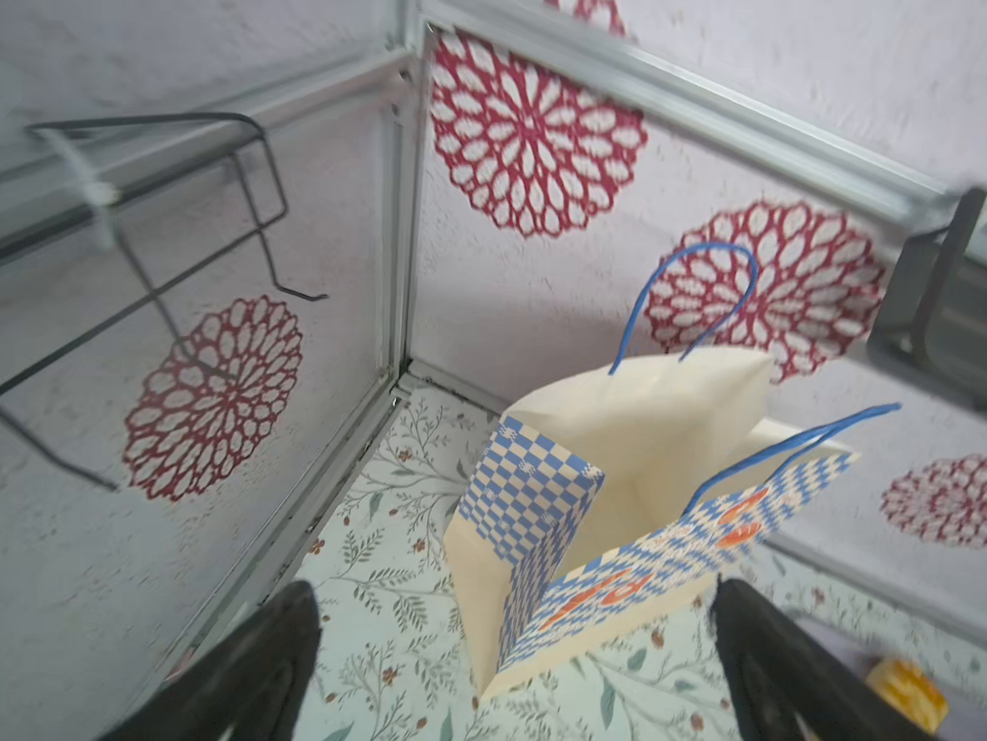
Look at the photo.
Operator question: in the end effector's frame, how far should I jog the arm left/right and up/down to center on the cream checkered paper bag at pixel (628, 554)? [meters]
0.071 m right and 0.131 m down
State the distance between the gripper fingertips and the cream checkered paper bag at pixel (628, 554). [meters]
0.194 m
